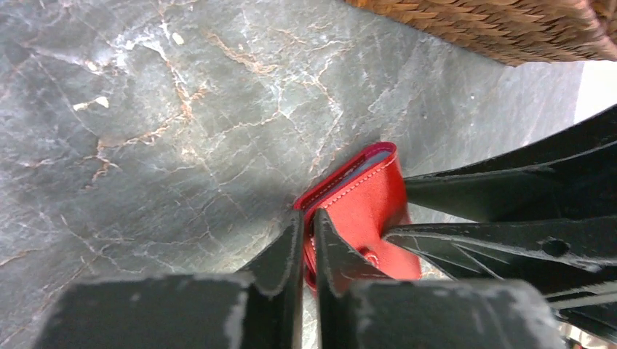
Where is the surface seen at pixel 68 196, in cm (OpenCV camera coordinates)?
(-7.5, 0.6, 9.5)

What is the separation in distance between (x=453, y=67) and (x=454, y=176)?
0.308 feet

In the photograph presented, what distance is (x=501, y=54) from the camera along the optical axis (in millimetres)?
228

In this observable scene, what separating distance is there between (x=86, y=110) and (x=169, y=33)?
0.036 meters

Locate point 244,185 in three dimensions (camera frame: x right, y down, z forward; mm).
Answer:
(-30, 4, 134)

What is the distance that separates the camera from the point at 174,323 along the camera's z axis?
0.100 ft

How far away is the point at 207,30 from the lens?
110mm

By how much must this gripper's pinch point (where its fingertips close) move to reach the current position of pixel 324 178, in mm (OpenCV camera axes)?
(7, -17, 16)

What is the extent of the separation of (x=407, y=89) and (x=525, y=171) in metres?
0.080

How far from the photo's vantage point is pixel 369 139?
182mm

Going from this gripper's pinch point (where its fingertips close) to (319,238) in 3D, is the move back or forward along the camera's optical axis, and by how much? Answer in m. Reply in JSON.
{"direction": "back", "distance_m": 0.045}

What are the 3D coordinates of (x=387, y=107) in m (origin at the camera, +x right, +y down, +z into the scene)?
(0.044, -0.040, 0.186)

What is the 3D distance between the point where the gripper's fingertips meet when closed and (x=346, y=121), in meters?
0.054

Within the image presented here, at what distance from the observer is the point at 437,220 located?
265 mm

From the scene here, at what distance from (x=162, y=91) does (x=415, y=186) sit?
0.145 m

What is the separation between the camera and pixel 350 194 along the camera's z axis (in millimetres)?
160

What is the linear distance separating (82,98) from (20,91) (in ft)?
0.044

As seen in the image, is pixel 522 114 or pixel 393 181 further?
pixel 522 114

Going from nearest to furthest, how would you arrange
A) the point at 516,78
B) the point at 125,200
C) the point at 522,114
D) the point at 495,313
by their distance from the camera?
1. the point at 495,313
2. the point at 125,200
3. the point at 516,78
4. the point at 522,114

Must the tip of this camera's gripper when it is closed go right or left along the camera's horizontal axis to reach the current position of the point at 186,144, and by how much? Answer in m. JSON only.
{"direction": "left", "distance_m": 0.044}

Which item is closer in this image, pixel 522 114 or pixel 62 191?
pixel 62 191

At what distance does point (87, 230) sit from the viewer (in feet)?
0.328

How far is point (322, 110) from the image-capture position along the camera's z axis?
15.3 centimetres

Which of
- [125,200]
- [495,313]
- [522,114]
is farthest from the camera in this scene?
[522,114]

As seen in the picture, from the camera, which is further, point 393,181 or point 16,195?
point 393,181

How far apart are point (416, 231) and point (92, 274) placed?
0.146 meters

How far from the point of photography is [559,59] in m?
0.238
